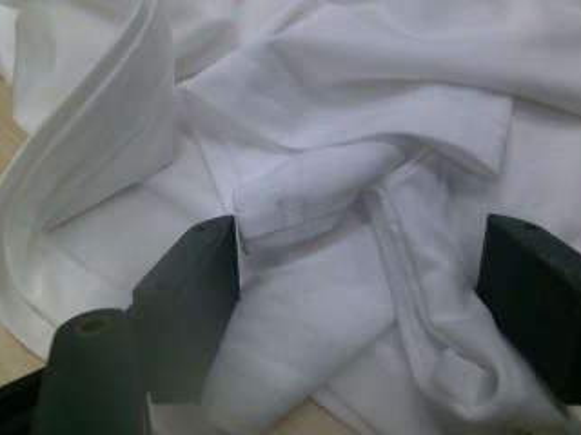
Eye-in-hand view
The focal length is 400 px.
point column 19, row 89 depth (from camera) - 0.129 m
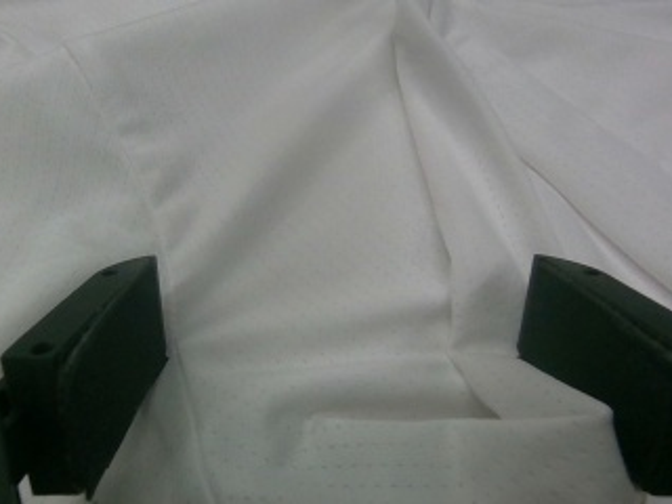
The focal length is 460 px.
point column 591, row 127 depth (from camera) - 0.144 m
